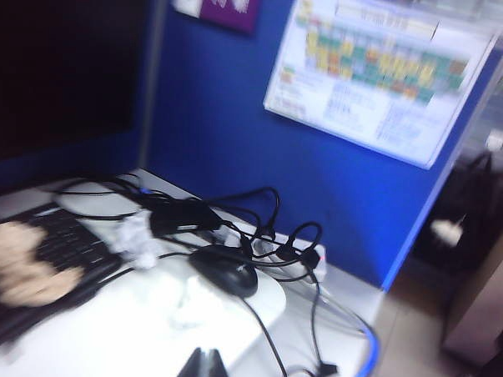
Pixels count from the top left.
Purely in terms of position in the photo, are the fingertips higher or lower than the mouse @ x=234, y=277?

lower

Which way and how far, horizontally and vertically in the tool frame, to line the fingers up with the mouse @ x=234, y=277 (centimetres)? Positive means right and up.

(-0.5, -25.8)

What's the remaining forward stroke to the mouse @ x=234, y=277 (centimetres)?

33.3

